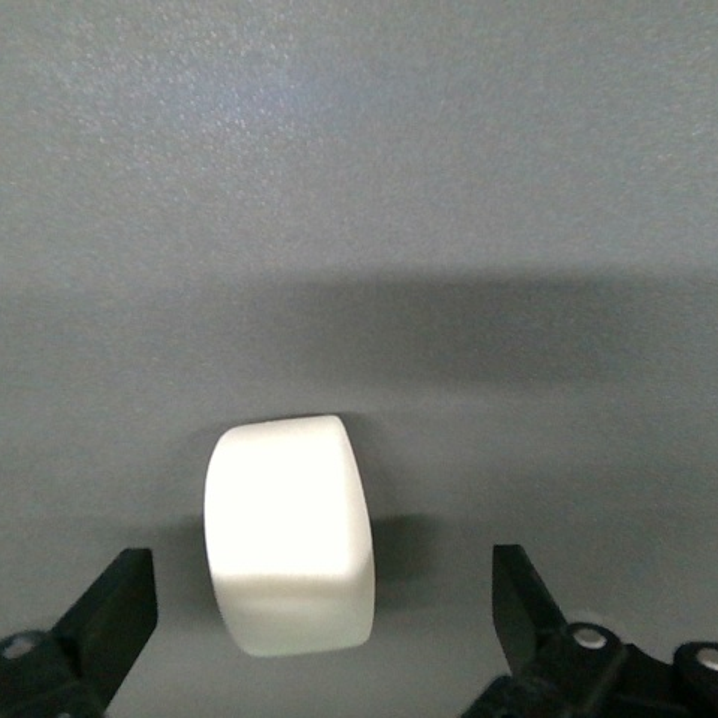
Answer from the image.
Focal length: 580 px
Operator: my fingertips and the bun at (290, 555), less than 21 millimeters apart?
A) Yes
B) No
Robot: B)
